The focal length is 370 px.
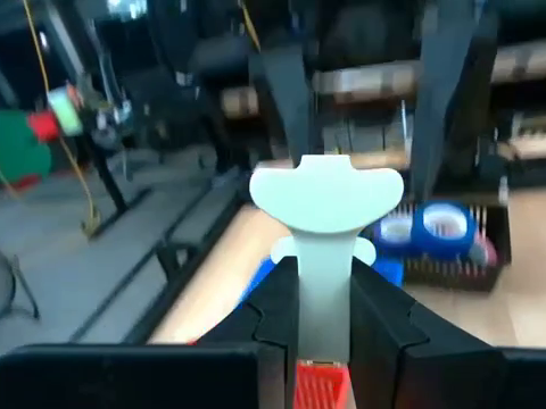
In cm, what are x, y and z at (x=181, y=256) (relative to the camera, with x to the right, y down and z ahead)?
(-13.7, 7.8, 55.6)

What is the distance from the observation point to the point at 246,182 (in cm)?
71.4

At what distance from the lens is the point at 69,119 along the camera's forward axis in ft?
7.41

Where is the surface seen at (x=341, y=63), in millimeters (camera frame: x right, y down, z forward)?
(37, -76, 198)

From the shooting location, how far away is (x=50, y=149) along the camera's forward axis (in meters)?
3.97

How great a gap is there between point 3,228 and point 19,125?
1.17 m

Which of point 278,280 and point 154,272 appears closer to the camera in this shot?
point 278,280

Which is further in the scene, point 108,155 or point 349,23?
point 108,155

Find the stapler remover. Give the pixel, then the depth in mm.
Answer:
[327,245], 94 mm

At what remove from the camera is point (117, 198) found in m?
2.96

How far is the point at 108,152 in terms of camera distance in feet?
12.52

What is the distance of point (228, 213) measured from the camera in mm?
641

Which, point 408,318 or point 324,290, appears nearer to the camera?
point 408,318

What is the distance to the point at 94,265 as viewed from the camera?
7.708ft

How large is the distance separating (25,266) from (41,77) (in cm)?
218.5

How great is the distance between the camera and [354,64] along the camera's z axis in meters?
0.20

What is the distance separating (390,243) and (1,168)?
464.5 centimetres

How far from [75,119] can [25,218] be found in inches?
65.34
